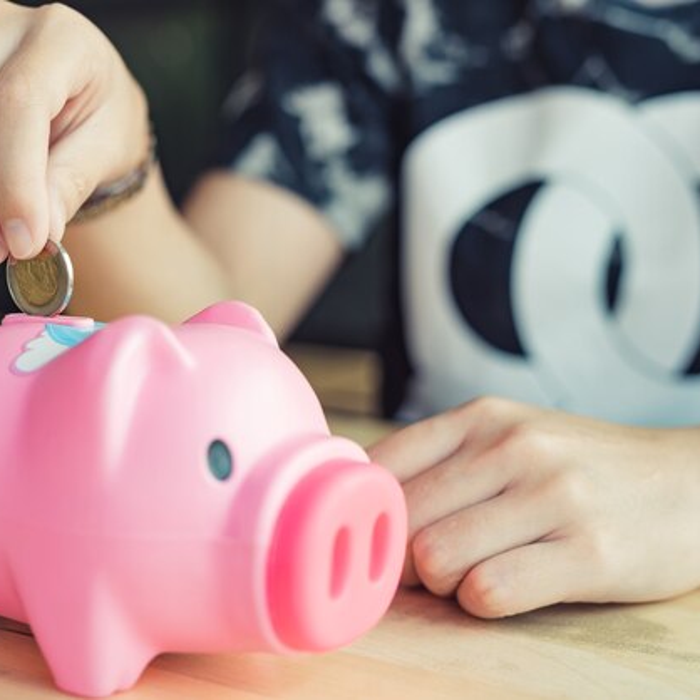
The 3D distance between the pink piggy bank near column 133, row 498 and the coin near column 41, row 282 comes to 5.5 inches.
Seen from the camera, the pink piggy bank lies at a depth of 22.5 inches.
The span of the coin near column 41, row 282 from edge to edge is 1.0 inches.
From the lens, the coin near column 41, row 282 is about 27.1 inches away.
